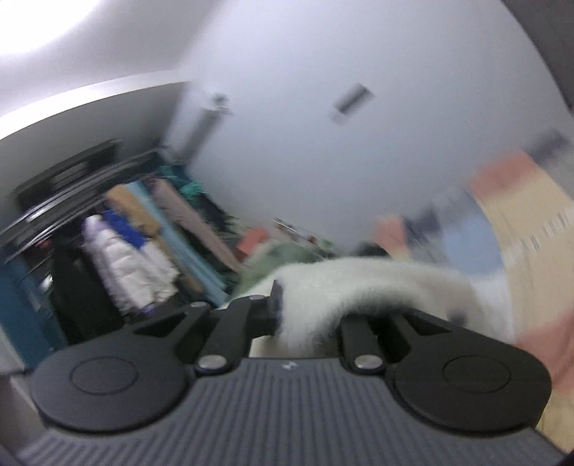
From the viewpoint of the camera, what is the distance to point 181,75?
212.2 cm

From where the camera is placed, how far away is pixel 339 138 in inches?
75.28

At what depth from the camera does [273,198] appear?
2415 millimetres

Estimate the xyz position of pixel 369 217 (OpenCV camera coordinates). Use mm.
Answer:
(630, -34, 2097)

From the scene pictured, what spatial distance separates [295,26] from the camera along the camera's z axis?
1.607 metres

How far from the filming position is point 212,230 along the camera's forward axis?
2117mm

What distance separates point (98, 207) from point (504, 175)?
2.308 meters

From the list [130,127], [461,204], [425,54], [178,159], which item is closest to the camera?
[461,204]

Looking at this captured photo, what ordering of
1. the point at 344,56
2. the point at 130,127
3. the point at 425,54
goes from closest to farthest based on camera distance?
the point at 425,54, the point at 344,56, the point at 130,127

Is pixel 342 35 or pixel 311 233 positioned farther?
pixel 311 233

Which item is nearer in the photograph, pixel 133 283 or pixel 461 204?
pixel 461 204

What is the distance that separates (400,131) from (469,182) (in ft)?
3.614

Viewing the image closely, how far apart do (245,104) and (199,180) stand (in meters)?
1.028

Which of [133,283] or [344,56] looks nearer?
[133,283]

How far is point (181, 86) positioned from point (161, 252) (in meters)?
1.551

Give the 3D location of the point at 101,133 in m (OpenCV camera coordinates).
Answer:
(-1.603, -0.741, 1.721)

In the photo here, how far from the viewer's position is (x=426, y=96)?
1.489 m

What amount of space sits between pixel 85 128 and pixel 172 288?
1442 mm

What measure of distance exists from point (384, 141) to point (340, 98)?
0.443 metres

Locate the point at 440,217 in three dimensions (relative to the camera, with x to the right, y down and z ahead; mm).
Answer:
(502, -13, 798)

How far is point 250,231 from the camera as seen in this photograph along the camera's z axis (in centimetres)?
247.9

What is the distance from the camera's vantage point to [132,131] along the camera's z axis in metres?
2.061

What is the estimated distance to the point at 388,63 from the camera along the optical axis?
58.73 inches
